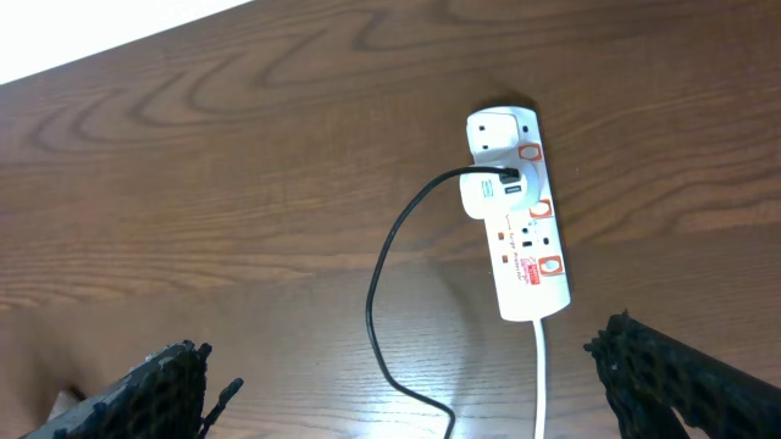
Check whether the white adapter near x=510, y=201 sits less than 17 cm away from the jaw tips. Yes or no? -> No
